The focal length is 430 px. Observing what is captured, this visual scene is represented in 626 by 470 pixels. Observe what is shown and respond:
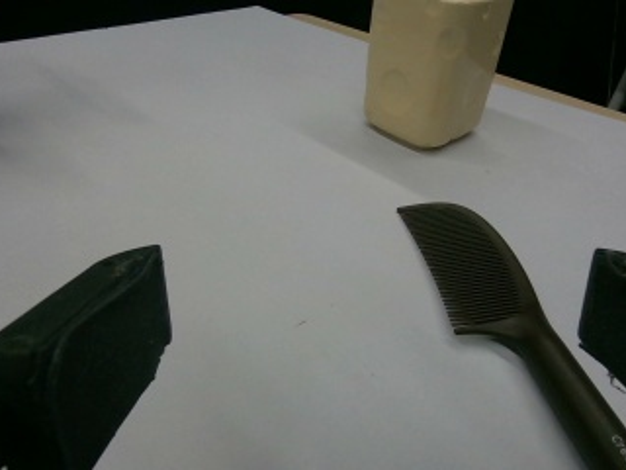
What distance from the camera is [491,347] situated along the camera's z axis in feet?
0.64

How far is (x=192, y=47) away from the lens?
51.6cm

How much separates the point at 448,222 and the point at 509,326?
0.275ft

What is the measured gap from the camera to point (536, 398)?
0.571 feet

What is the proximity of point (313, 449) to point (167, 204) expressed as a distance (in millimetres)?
179

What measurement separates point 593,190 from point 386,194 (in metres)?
0.15

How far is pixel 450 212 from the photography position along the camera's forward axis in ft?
0.88

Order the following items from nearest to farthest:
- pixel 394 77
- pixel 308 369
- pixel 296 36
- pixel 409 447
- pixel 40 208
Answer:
1. pixel 409 447
2. pixel 308 369
3. pixel 40 208
4. pixel 394 77
5. pixel 296 36

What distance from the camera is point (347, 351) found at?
0.632ft

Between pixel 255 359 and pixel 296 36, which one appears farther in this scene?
pixel 296 36

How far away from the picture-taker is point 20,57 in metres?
0.47

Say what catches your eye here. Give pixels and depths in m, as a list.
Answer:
- comb (482, 265): 0.227 m
- cup (433, 67): 0.288 m

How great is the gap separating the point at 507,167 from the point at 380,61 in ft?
0.41

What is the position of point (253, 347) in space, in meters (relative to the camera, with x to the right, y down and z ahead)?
(-0.027, 0.051, 0.194)

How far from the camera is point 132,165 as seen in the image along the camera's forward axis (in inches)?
12.29

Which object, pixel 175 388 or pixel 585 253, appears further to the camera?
pixel 585 253

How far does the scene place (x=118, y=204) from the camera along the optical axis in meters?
0.28

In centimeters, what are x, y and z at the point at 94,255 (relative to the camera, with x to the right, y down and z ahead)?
(-11.9, 1.1, 24.0)
